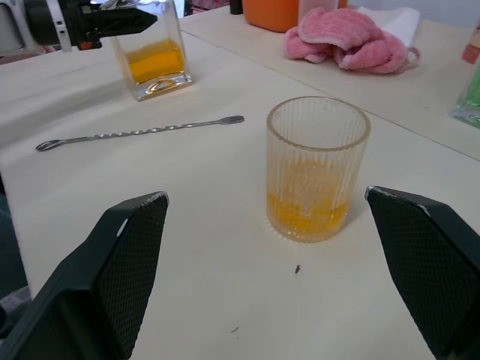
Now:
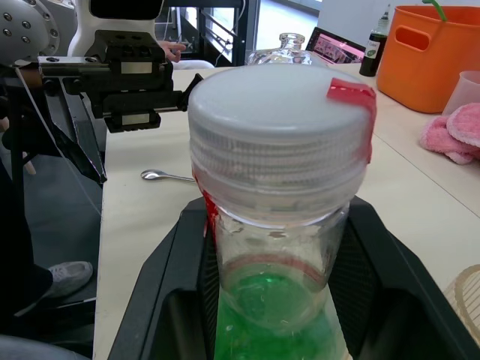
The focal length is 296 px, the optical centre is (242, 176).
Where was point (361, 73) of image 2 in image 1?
[231, 13]
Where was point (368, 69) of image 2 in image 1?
[236, 8]
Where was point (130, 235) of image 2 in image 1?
[39, 195]
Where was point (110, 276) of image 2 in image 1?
[29, 228]
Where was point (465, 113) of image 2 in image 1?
[308, 19]
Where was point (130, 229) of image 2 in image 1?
[38, 191]
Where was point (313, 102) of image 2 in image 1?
out of view
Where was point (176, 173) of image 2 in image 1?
[71, 137]
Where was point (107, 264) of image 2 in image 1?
[23, 221]
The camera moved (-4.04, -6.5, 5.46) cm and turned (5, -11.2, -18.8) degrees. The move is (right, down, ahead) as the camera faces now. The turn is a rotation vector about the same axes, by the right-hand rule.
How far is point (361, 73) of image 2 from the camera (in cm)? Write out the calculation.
In image 1: (231, 13)
Lens distortion: small
With the camera's turn undone = (231, 13) rotated by (-5, 11.2, 18.8) degrees = (336, 55)
Parallax in x = 336 - 361 = -25 px
Pixels from centre = 336 - 242 = 94 px
Depth = (focal length * move right - pixels from centre * move ahead) / parallax = (296 * (-4.04) - 94 * 5.46) / (-25) = (-1195.84 - 513.24) / (-25) = -1709.08 / (-25) = 68.4 cm
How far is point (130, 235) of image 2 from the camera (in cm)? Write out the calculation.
In image 1: (39, 195)
Lens distortion: small
With the camera's turn undone = (39, 195) rotated by (-5, 11.2, 18.8) degrees = (114, 166)
Parallax in y = 166 - 235 = -69 px
Pixels from centre = 166 - 176 = -10 px
Depth = (focal length * move down - pixels from centre * move ahead) / parallax = (296 * (-6.5) - (-10) * 5.46) / (-69) = (-1924 - (-54.6)) / (-69) = -1869.4 / (-69) = 27.1 cm
